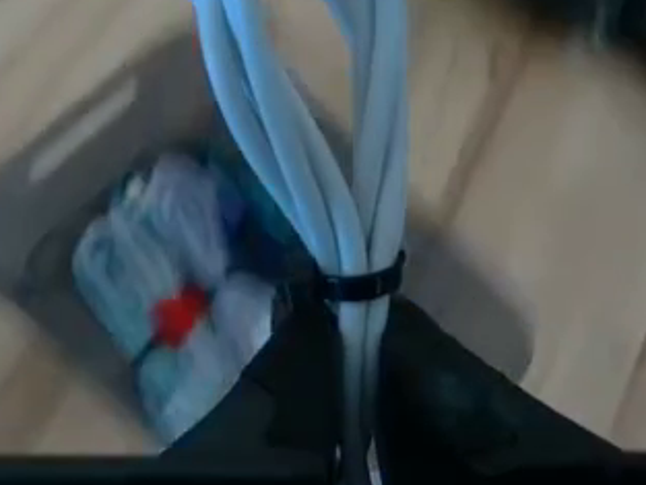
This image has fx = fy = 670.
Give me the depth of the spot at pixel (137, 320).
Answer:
0.279 m.
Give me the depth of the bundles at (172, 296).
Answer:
0.284 m.
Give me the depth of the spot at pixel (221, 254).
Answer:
0.295 m.
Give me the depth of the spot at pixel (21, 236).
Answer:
0.302 m.
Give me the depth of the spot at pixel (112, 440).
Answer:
0.295 m.
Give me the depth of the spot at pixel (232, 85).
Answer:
0.088 m.
